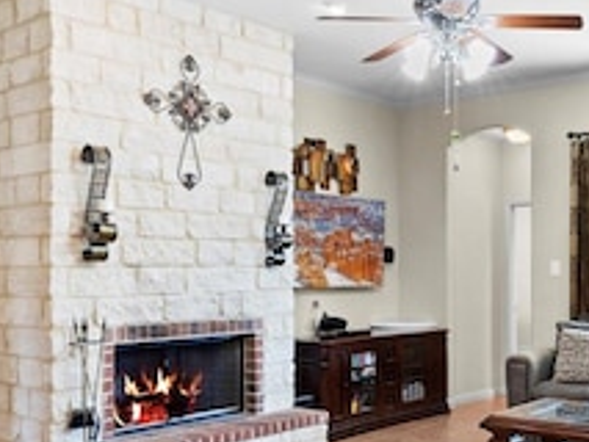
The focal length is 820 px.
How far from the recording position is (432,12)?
12.3 feet

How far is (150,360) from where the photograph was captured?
497 cm

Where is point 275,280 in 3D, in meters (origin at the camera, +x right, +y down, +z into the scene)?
(-0.10, 0.41, 5.51)

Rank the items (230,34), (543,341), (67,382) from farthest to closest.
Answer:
(543,341) > (230,34) > (67,382)

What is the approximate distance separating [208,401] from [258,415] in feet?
1.07

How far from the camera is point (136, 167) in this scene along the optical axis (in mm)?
4810

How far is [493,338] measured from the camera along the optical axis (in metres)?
8.19

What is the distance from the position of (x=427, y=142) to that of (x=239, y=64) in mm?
2719

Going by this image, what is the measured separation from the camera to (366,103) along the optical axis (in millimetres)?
7443

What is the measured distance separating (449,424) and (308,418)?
1835 mm

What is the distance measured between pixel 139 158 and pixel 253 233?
0.92 metres

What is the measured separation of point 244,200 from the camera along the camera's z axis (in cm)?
535

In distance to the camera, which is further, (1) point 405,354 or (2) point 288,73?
(1) point 405,354

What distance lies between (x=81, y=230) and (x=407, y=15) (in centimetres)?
234

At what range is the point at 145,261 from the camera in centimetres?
481

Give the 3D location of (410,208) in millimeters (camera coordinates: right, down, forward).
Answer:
(1122, -109, 7641)

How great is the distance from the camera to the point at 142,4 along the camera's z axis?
4.90 meters

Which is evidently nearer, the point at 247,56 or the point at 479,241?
the point at 247,56

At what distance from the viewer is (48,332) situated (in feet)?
14.6

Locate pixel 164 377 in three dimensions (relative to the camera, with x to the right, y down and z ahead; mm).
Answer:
(-749, 946, 5022)

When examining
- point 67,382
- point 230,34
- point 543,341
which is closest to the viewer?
point 67,382

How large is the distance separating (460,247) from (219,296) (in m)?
3.17

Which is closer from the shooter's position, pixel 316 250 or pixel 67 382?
pixel 67 382
